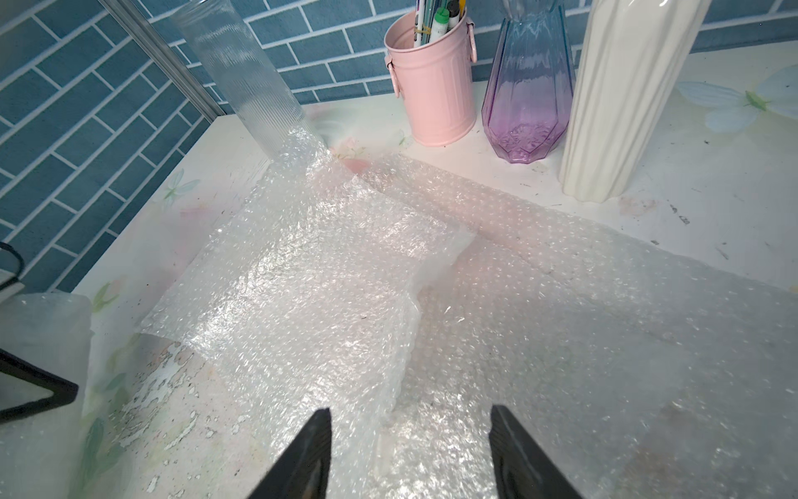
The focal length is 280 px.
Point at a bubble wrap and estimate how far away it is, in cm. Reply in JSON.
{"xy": [292, 302], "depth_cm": 32.1}
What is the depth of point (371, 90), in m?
0.533
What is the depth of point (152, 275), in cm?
43.8
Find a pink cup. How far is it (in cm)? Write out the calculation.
Pixel: (430, 70)
Edges: (391, 79), (471, 79)
Size in pixels = 471 − 391 = 80 px
Physical size ≈ 9.5 cm
Depth = focal length × physical size ÷ size in pixels = 280 × 9.5 ÷ 80 = 33.2 cm
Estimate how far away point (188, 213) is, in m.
0.497
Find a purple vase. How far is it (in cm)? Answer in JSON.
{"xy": [530, 84], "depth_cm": 25.7}
